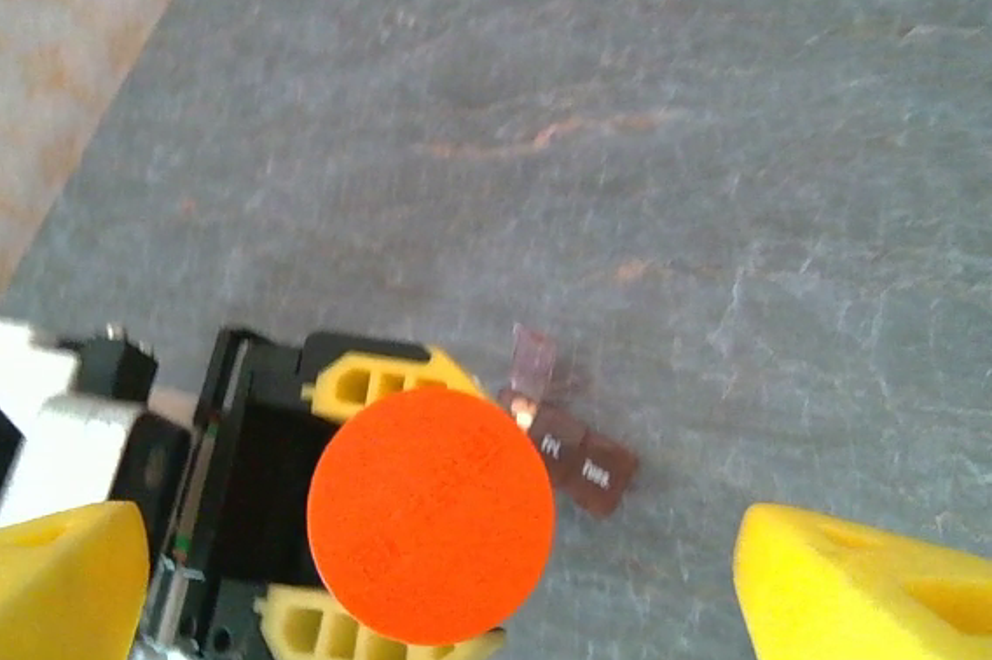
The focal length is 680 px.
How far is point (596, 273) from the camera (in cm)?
41.8
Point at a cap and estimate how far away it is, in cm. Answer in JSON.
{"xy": [430, 515], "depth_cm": 13.6}
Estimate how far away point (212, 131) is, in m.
0.601
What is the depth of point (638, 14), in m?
0.460
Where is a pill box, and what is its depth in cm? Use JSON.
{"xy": [568, 446], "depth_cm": 37.1}
